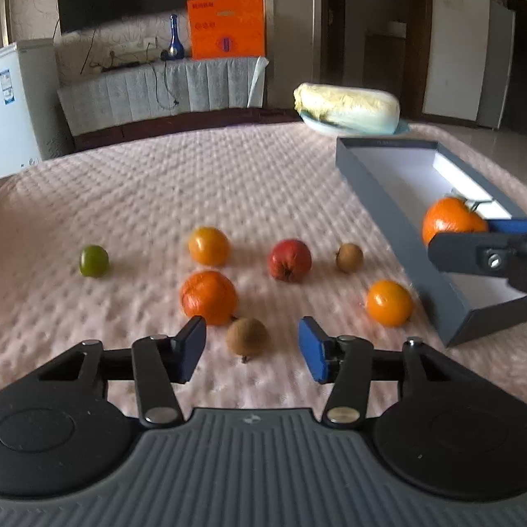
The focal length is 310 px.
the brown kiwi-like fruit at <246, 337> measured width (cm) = 2.7
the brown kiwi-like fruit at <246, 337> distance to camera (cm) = 18.5
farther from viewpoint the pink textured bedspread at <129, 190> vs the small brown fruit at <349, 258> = pink textured bedspread
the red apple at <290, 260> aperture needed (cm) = 3.4
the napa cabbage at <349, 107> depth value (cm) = 47.7
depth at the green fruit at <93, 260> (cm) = 24.4
